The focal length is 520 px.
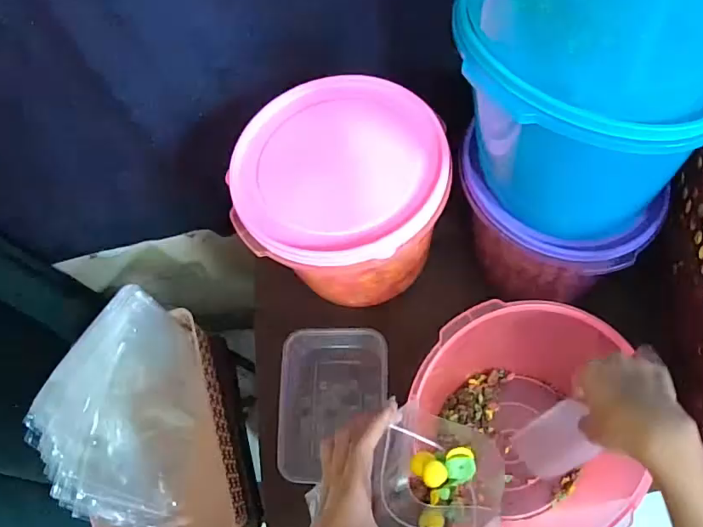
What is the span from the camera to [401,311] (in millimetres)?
608

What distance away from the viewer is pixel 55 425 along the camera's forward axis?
0.606 metres

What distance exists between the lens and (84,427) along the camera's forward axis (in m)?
0.621

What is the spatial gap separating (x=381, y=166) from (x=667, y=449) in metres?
0.333

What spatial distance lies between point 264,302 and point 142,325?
17.8 centimetres

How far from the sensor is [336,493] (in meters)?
0.312

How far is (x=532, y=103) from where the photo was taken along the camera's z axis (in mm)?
291

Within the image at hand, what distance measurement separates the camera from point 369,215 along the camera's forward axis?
0.461 m

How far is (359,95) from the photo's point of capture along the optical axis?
1.645 ft

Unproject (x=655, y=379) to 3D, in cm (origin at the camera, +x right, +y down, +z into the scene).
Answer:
(20.5, 7.3, 30.3)

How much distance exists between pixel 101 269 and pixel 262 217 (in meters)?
0.634

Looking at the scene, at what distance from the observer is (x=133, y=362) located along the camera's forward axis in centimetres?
65.3

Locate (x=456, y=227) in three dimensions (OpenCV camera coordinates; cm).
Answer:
(12.3, -4.3, 60.4)

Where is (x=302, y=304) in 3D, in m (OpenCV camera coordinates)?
(-0.058, 0.048, 0.617)

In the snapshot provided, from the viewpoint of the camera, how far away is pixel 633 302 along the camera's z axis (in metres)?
1.052
